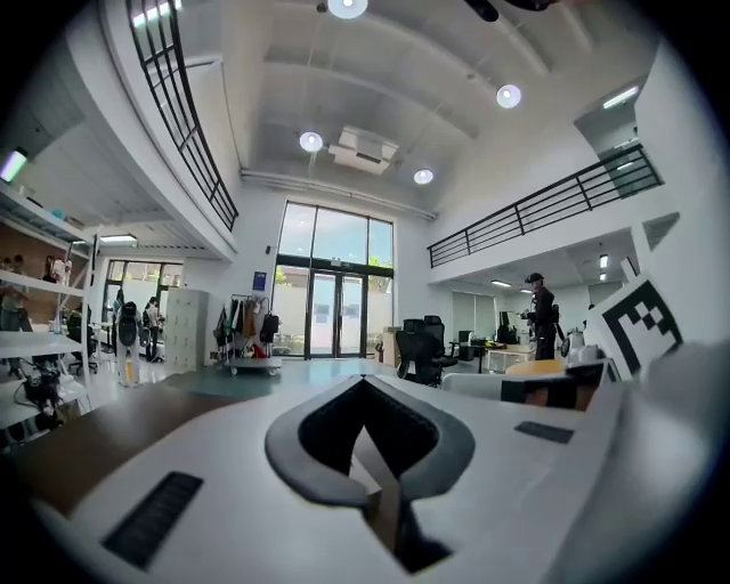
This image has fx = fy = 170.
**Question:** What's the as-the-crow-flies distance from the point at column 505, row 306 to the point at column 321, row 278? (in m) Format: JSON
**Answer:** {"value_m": 8.07}

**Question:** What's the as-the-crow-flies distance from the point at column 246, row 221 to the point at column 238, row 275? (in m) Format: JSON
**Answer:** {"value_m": 1.47}

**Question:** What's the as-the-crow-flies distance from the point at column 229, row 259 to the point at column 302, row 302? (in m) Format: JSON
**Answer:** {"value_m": 2.14}

